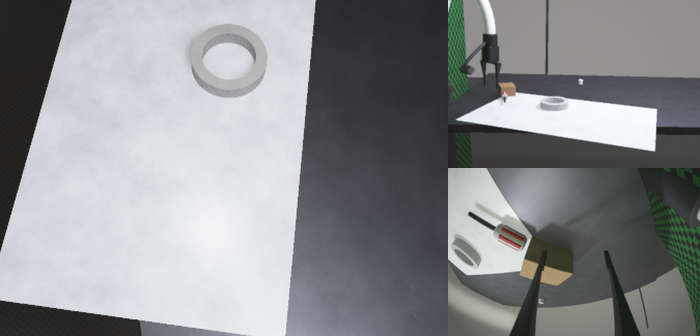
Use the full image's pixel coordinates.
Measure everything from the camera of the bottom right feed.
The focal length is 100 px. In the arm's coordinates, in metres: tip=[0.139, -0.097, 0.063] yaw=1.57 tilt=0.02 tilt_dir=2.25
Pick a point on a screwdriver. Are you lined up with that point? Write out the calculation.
Screwdriver: at (503, 234)
Spot straight below the gripper: (574, 234)
Error right in the picture ≈ -0.095 m
Error up in the picture ≈ 0.023 m
Picture right, in the arm's axes = (cos(yaw), sin(yaw)) = (cos(1.57), sin(1.57)) = (0.001, 1.000)
Picture up, in the arm's axes = (-sin(yaw), cos(yaw)) = (-1.000, 0.001)
Move = error right * picture right + error up * picture up = -0.095 * (0.001, 1.000) + 0.023 * (-1.000, 0.001) = (-0.023, -0.095) m
Target = tip + move = (0.139, -0.097) + (-0.023, -0.095) = (0.116, -0.192) m
Distance to move = sqrt((-0.023)^2 + (-0.095)^2) = 0.098 m
Lined up (within 0.02 m)? 0.098 >= 0.02, so no
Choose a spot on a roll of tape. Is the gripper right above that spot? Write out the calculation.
Roll of tape: at (467, 252)
Spot straight below the gripper: (574, 234)
Error right in the picture ≈ -0.255 m
Error up in the picture ≈ -0.027 m
Picture right, in the arm's axes = (cos(yaw), sin(yaw)) = (cos(1.57), sin(1.57)) = (0.001, 1.000)
Picture up, in the arm's axes = (-sin(yaw), cos(yaw)) = (-1.000, 0.001)
Move = error right * picture right + error up * picture up = -0.255 * (0.001, 1.000) + (-0.027) * (-1.000, 0.001) = (0.027, -0.255) m
Target = tip + move = (0.139, -0.097) + (0.027, -0.255) = (0.166, -0.352) m
Distance to move = sqrt(0.027^2 + (-0.255)^2) = 0.256 m
Lined up (within 0.02 m)? 0.256 >= 0.02, so no
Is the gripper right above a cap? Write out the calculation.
Cap: at (541, 300)
Spot straight below the gripper: (574, 234)
Error right in the picture ≈ -0.167 m
Error up in the picture ≈ -0.414 m
Picture right, in the arm's axes = (cos(yaw), sin(yaw)) = (cos(1.57), sin(1.57)) = (0.001, 1.000)
Picture up, in the arm's axes = (-sin(yaw), cos(yaw)) = (-1.000, 0.001)
Move = error right * picture right + error up * picture up = -0.167 * (0.001, 1.000) + (-0.414) * (-1.000, 0.001) = (0.414, -0.167) m
Target = tip + move = (0.139, -0.097) + (0.414, -0.167) = (0.553, -0.264) m
Distance to move = sqrt(0.414^2 + (-0.167)^2) = 0.446 m
Lined up (within 0.02 m)? 0.446 >= 0.02, so no
